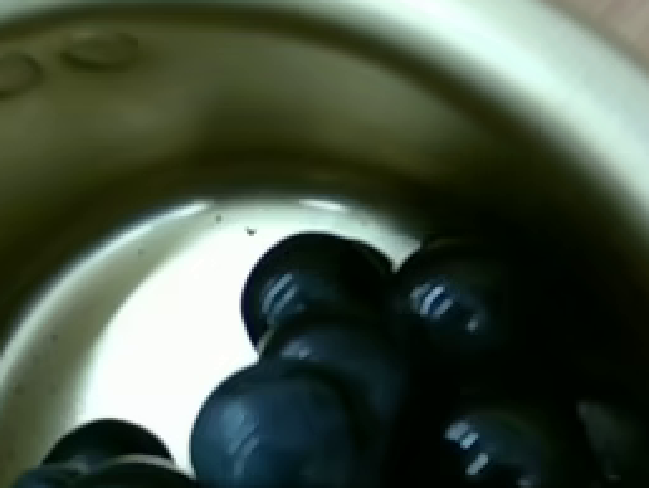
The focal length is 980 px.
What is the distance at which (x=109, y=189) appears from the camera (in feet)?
0.541

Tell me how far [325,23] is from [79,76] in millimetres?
42

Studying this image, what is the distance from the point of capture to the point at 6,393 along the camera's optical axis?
0.177 metres

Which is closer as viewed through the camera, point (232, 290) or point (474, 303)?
point (474, 303)

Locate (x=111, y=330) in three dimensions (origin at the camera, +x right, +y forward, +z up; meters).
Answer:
(-0.039, 0.176, -0.016)

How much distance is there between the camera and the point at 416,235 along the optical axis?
6.42 inches

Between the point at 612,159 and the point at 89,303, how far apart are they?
0.111 meters

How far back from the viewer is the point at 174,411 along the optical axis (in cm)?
17.2

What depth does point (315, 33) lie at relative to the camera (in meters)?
0.104

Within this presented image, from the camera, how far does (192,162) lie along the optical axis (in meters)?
0.163

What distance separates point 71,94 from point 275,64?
0.032 m

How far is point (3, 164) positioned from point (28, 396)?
52mm

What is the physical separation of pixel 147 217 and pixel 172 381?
0.030 metres

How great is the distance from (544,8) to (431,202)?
0.063 metres

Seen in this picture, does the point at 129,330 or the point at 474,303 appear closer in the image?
the point at 474,303

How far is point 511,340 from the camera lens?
0.119 m

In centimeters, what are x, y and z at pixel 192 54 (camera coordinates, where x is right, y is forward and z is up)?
(-1.7, 12.2, 2.4)

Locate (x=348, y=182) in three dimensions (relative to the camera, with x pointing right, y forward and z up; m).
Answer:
(0.004, 0.163, 0.010)

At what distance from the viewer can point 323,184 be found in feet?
0.545

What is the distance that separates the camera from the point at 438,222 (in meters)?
0.158
